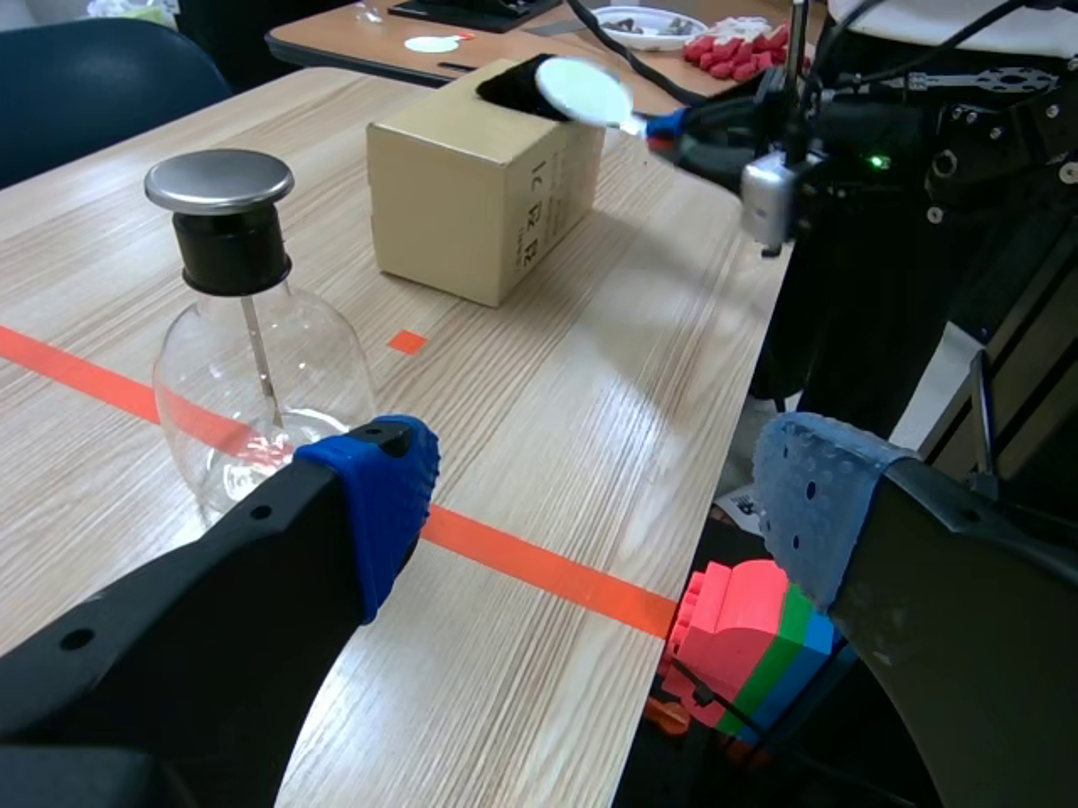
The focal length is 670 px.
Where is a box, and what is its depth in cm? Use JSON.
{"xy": [479, 187], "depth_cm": 39.9}
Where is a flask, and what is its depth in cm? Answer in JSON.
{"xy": [255, 389], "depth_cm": 26.5}
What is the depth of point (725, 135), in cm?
40.3
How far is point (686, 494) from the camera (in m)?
0.34
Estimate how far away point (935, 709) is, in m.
0.09
